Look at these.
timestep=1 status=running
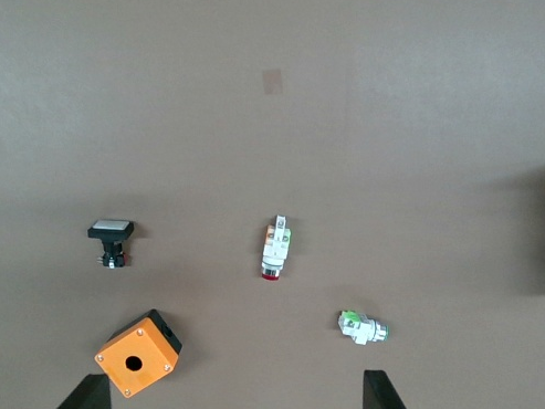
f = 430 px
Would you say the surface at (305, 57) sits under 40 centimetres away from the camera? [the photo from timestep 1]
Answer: No
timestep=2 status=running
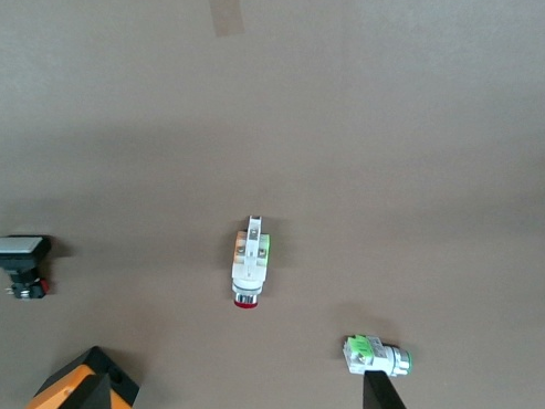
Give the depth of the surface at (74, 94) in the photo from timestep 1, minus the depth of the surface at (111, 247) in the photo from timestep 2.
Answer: 13.8 centimetres
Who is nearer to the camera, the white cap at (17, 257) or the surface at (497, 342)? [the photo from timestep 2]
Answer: The white cap at (17, 257)
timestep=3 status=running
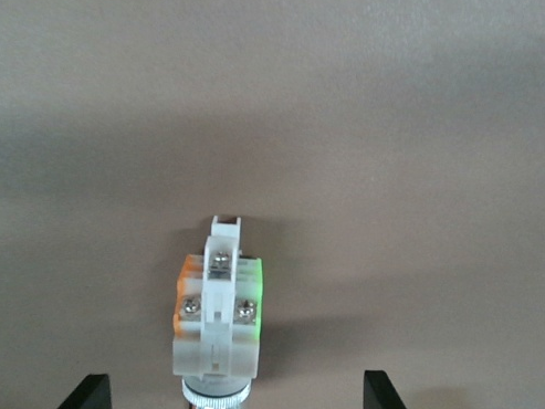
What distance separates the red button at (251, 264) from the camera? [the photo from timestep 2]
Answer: 37.5 centimetres
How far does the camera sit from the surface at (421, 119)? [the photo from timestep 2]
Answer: 37.5 centimetres
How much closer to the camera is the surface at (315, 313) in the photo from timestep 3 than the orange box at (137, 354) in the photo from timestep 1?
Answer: 34.8 centimetres
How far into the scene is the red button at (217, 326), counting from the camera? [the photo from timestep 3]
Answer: 14.4 centimetres
